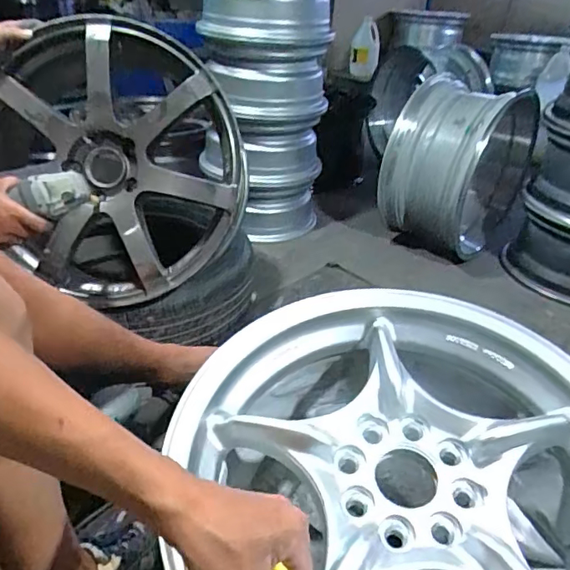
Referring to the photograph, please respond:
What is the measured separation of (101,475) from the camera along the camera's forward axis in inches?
12.06

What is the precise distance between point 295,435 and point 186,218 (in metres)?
0.876

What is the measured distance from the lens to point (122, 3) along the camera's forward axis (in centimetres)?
227.9

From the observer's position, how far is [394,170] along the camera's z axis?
1441 mm

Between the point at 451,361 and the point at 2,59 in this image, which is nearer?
the point at 451,361

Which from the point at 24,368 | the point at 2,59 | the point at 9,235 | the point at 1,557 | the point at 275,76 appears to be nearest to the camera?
the point at 24,368

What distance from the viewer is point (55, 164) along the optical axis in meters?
0.836

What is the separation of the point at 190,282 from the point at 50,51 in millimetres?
453

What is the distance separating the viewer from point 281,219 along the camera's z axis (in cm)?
150.5

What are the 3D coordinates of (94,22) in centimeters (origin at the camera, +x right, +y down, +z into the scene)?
(-31.5, -43.4, 86.6)

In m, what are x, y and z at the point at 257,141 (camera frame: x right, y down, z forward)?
(-0.073, -0.372, 1.355)

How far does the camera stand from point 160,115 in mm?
880

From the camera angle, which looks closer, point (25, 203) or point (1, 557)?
point (1, 557)

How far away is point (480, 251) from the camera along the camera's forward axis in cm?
152.1

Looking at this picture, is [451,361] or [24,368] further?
[451,361]

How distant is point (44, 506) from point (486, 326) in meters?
0.453

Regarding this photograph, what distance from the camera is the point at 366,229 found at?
159.3 cm

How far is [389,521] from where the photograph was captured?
16.54 inches

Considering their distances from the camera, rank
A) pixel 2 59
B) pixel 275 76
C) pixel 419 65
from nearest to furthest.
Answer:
pixel 2 59 < pixel 275 76 < pixel 419 65

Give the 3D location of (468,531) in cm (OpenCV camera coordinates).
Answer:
(14.3, 19.2, 40.6)

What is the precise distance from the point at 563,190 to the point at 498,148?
277 millimetres

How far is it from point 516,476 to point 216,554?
0.390 metres

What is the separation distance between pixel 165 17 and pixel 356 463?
2249mm
